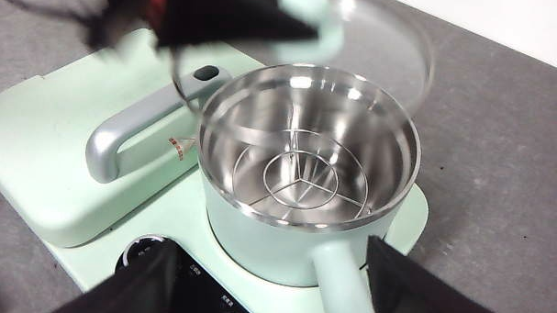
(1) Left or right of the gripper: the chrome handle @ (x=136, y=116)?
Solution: left
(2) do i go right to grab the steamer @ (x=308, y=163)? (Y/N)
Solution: Y.
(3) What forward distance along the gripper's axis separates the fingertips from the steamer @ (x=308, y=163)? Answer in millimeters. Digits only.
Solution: 211
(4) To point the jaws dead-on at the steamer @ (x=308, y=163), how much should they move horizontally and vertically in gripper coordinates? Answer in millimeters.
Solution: right by 31; down by 61
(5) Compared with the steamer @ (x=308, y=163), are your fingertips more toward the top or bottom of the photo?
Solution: Bottom.
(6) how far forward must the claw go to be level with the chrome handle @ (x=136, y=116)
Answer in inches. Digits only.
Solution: 7.8
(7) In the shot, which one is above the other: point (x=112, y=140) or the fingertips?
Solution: Point (x=112, y=140).
